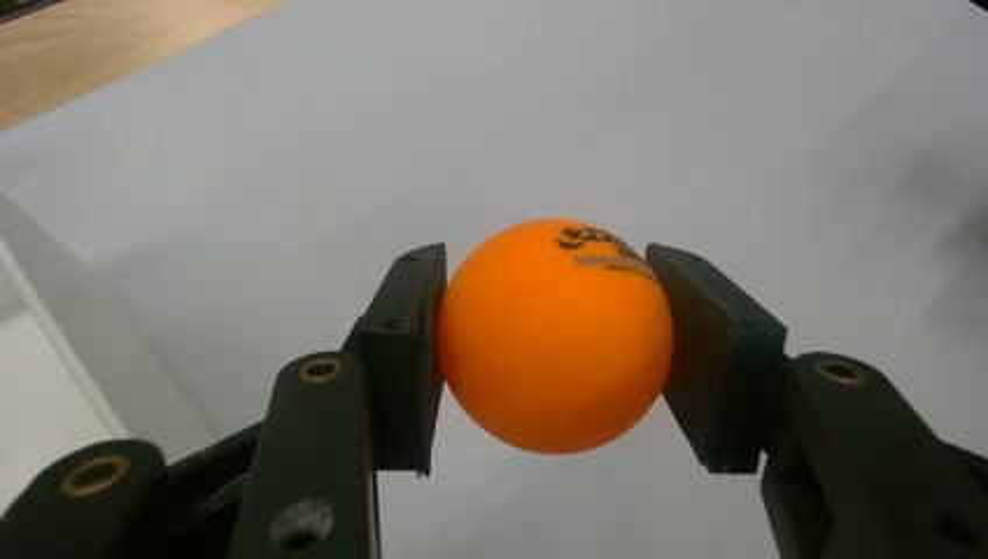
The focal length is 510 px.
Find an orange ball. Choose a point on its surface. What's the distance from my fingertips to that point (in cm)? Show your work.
Where the fingertips would meet: pixel (539, 288), depth: about 11.2 cm
Orange ball: pixel (553, 331), depth: about 8.0 cm
Ahead = object depth - fingertip depth = 8.0 - 11.2 = -3.2 cm
Right of the fingertips: about -0.1 cm
Down from the fingertips: about 0.6 cm
Straight-line distance = sqrt(ahead^2 + right^2 + down^2) = sqrt((-3.2)^2 + (-0.1)^2 + 0.6^2) = 3.3 cm
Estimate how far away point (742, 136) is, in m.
0.308
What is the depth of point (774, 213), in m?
0.286
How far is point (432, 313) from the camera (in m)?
0.091
